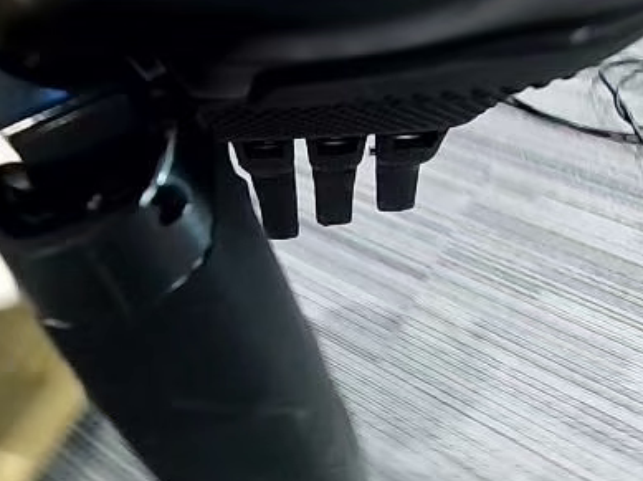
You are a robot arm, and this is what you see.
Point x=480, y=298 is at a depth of 57 centimetres.
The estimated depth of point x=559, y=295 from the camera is 56 centimetres.
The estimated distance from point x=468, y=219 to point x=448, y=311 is 12 centimetres.
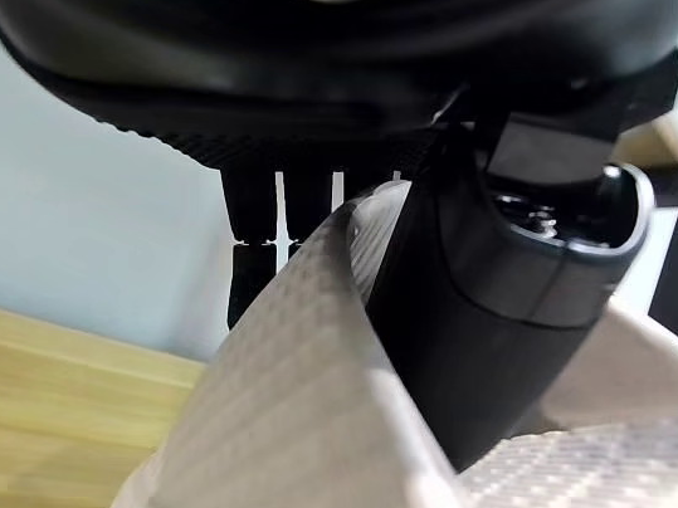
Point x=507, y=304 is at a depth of 6 centimetres.
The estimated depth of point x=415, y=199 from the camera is 7 centimetres.
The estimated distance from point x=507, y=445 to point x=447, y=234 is 9 centimetres.
